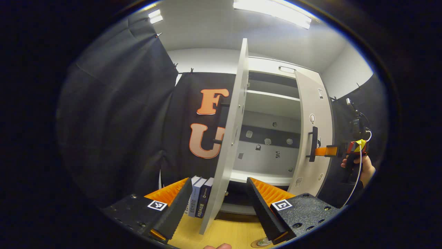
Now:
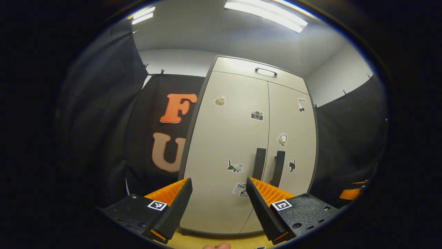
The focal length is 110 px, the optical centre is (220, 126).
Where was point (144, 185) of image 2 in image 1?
[177, 174]
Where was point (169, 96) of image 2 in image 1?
[202, 91]
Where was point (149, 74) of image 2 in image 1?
[179, 73]
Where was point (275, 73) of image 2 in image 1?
[294, 70]
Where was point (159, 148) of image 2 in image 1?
[196, 137]
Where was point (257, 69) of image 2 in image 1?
[280, 67]
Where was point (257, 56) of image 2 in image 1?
[276, 54]
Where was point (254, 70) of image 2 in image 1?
[277, 67]
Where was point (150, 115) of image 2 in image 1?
[186, 108]
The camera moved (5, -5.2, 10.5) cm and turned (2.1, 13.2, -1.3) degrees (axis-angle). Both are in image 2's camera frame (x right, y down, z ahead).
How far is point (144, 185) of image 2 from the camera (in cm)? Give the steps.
Same point in image 1: (177, 174)
Lens distortion: too large to triangulate
Estimated depth ≈ 58.4 cm
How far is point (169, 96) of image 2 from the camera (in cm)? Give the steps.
Same point in image 1: (202, 91)
Lens distortion: too large to triangulate
Estimated depth ≈ 80.7 cm
